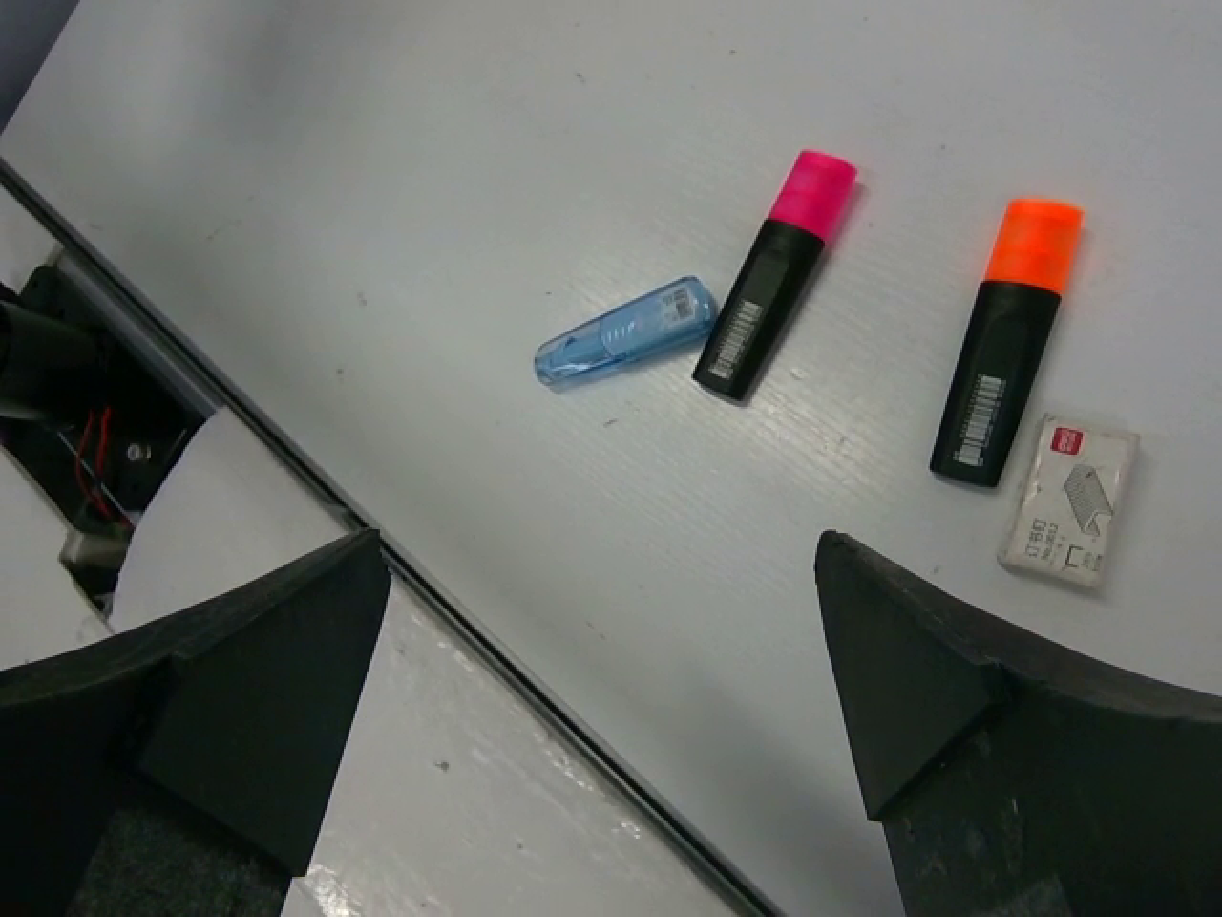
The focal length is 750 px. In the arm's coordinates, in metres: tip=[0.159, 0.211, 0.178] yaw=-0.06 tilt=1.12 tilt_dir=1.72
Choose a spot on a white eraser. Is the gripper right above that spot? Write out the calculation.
White eraser: pixel (1072, 495)
Spot straight below the gripper: (774, 580)
Offset right in the image ≈ 0.104 m
Offset up in the image ≈ 0.026 m
Image right, in the arm's axes = (cos(yaw), sin(yaw)) = (cos(-0.06), sin(-0.06)) = (0.998, -0.060)
Image up, in the arm's axes = (-sin(yaw), cos(yaw)) = (0.060, 0.998)
Move = offset right * image right + offset up * image up = 0.104 * (0.998, -0.060) + 0.026 * (0.060, 0.998) = (0.105, 0.020) m
New position = tip + move = (0.159, 0.211) + (0.105, 0.020) = (0.264, 0.231) m
Distance to move = sqrt(0.105^2 + 0.020^2) = 0.107 m
Lined up (within 0.02 m)? 0.107 >= 0.02, so no
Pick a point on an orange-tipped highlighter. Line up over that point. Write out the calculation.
Orange-tipped highlighter: pixel (1037, 239)
Spot straight below the gripper: (774, 580)
Offset right in the image ≈ 0.102 m
Offset up in the image ≈ 0.118 m
Image right, in the arm's axes = (cos(yaw), sin(yaw)) = (cos(-0.06), sin(-0.06)) = (0.998, -0.060)
Image up, in the arm's axes = (-sin(yaw), cos(yaw)) = (0.060, 0.998)
Move = offset right * image right + offset up * image up = 0.102 * (0.998, -0.060) + 0.118 * (0.060, 0.998) = (0.109, 0.112) m
New position = tip + move = (0.159, 0.211) + (0.109, 0.112) = (0.268, 0.323) m
Distance to move = sqrt(0.109^2 + 0.112^2) = 0.156 m
Lined up already (within 0.02 m)? 0.156 >= 0.02, so no
